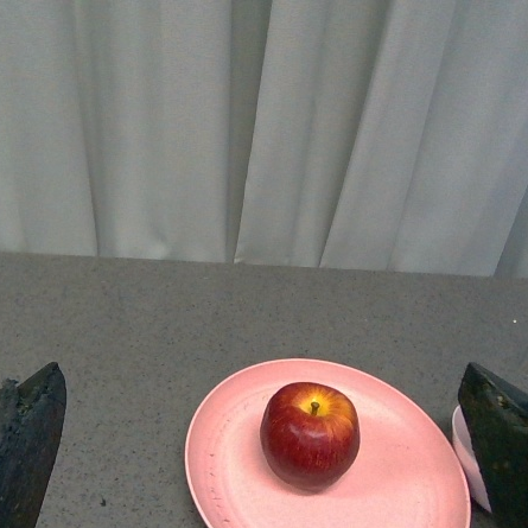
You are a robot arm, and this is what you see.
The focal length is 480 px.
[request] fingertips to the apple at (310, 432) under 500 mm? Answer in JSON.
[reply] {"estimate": true}
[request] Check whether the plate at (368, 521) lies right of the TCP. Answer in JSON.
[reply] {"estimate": true}
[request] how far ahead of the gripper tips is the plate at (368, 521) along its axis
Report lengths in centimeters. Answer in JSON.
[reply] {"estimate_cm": 15.0}
